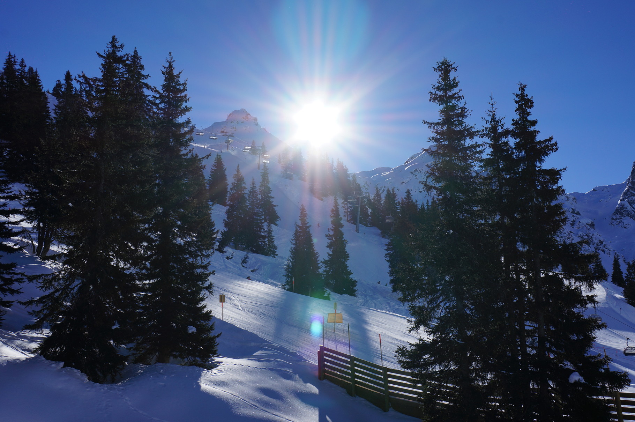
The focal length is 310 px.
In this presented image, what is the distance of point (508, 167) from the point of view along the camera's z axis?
41.6ft

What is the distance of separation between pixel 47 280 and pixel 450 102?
647 inches

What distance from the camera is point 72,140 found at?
11.9 m

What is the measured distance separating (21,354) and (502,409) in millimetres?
16169

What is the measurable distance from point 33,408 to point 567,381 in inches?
611

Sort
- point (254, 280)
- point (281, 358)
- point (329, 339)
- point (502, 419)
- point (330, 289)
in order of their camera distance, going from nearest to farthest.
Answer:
1. point (502, 419)
2. point (281, 358)
3. point (329, 339)
4. point (254, 280)
5. point (330, 289)

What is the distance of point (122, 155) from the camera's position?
12.0 meters

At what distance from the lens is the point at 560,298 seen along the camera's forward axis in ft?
36.5

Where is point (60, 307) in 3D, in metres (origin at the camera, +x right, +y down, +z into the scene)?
(-8.82, 3.30, 10.66)

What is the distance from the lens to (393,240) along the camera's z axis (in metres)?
53.1

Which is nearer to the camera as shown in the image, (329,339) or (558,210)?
(558,210)

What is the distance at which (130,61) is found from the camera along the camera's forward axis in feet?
65.1

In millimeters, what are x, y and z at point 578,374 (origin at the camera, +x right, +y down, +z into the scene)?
(8809, 5527, 10492)

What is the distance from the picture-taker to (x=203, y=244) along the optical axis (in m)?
14.8

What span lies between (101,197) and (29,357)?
537cm

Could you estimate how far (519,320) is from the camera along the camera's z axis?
11945mm

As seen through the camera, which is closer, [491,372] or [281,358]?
[491,372]

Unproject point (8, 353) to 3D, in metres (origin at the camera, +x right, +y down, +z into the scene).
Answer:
(-9.50, 4.36, 9.55)

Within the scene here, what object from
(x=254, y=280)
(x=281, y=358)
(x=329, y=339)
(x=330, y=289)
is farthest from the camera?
(x=330, y=289)

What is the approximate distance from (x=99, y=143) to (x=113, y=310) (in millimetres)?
6112

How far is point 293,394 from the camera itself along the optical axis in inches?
443

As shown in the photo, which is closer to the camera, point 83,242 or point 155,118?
point 83,242

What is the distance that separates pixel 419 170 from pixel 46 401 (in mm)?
11724
